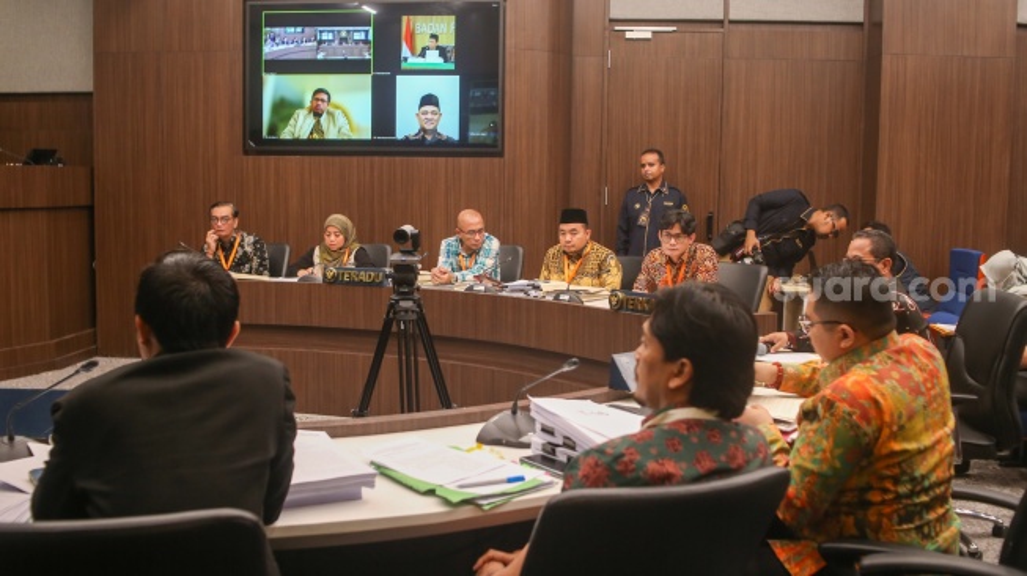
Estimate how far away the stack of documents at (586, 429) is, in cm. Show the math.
Opposite edges: (530, 411), (643, 419)
Physical size parallel to the image plane ≈ 24.7 cm
Size in pixels = √((643 - 530)² + (419 - 411)²) = 113 px
Focal length ≈ 1130 px
Depth = focal length · physical size / size in pixels = 1130 · 24.7 / 113 = 247.0 cm
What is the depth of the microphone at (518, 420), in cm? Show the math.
Opposite edges: (488, 445), (577, 358)
Physical size parallel to the image plane ≈ 28.6 cm
Size in pixels = √((577 - 488)² + (445 - 358)²) = 124 px
Depth = focal length · physical size / size in pixels = 1130 · 28.6 / 124 = 260.6 cm
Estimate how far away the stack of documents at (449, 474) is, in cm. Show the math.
Opposite edges: (369, 451), (553, 484)
Physical size parallel to the image plane ≈ 37.2 cm
Size in pixels = √((553 - 369)² + (484 - 451)²) = 187 px
Depth = focal length · physical size / size in pixels = 1130 · 37.2 / 187 = 224.8 cm
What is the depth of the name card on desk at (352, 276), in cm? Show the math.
Opposite edges: (322, 275), (389, 278)
Physical size parallel to the image plane ≈ 35.4 cm
Size in pixels = √((389 - 322)² + (278 - 275)²) = 67 px
Depth = focal length · physical size / size in pixels = 1130 · 35.4 / 67 = 597.0 cm
